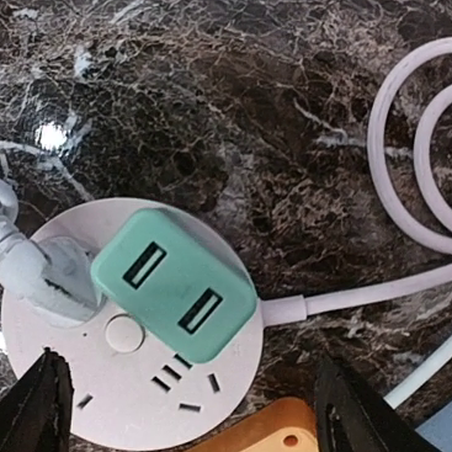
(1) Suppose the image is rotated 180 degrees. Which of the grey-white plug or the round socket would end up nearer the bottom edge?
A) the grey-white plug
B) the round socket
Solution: A
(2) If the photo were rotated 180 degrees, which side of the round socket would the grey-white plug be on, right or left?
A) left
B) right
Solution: B
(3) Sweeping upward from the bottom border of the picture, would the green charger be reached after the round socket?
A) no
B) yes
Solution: B
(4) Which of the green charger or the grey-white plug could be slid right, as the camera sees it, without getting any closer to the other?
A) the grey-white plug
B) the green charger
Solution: B
